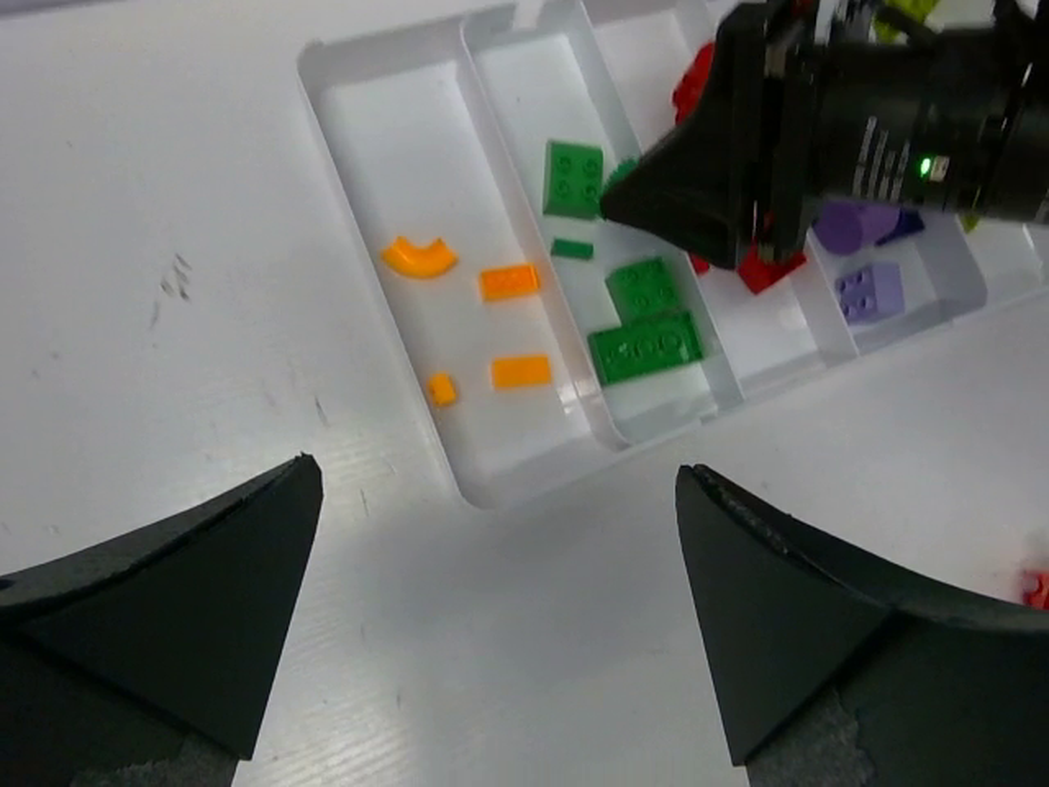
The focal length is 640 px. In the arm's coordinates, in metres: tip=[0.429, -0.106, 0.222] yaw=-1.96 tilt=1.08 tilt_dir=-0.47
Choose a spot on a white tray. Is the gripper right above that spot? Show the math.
White tray: pixel (438, 115)
Where the gripper would land: (450, 502)
Error right in the image ≈ -0.017 m
Error up in the image ≈ 0.231 m
Image right, in the arm's axes = (cos(yaw), sin(yaw)) = (cos(-1.96), sin(-1.96)) = (-0.379, -0.925)
Image up, in the arm's axes = (-sin(yaw), cos(yaw)) = (0.925, -0.379)
Move = error right × image right + error up × image up = -0.017 × (-0.379, -0.925) + 0.231 × (0.925, -0.379) = (0.220, -0.072) m
Goal = tip + move = (0.429, -0.106) + (0.220, -0.072) = (0.649, -0.178) m
Length of the move = √(0.220² + (-0.072)²) = 0.231 m
Lined up (within 0.02 m)? 0.231 ≥ 0.02, so no
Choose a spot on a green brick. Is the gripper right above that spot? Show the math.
Green brick: pixel (574, 168)
Where the gripper would land: (450, 502)
Error right in the image ≈ 0.063 m
Error up in the image ≈ 0.194 m
Image right, in the arm's axes = (cos(yaw), sin(yaw)) = (cos(-1.96), sin(-1.96)) = (-0.379, -0.925)
Image up, in the arm's axes = (-sin(yaw), cos(yaw)) = (0.925, -0.379)
Move = error right × image right + error up × image up = 0.063 × (-0.379, -0.925) + 0.194 × (0.925, -0.379) = (0.156, -0.132) m
Goal = tip + move = (0.429, -0.106) + (0.156, -0.132) = (0.585, -0.238) m
Length of the move = √(0.156² + (-0.132)²) = 0.204 m
Lined up (within 0.02 m)? 0.204 ≥ 0.02, so no
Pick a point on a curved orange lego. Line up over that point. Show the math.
Curved orange lego: pixel (420, 263)
Where the gripper would land: (450, 502)
Error right in the image ≈ -0.023 m
Error up in the image ≈ 0.133 m
Image right, in the arm's axes = (cos(yaw), sin(yaw)) = (cos(-1.96), sin(-1.96)) = (-0.379, -0.925)
Image up, in the arm's axes = (-sin(yaw), cos(yaw)) = (0.925, -0.379)
Move = error right × image right + error up × image up = -0.023 × (-0.379, -0.925) + 0.133 × (0.925, -0.379) = (0.132, -0.029) m
Goal = tip + move = (0.429, -0.106) + (0.132, -0.029) = (0.561, -0.135) m
Length of the move = √(0.132² + (-0.029)²) = 0.135 m
Lined up before the move (within 0.02 m)? 0.135 ≥ 0.02, so no
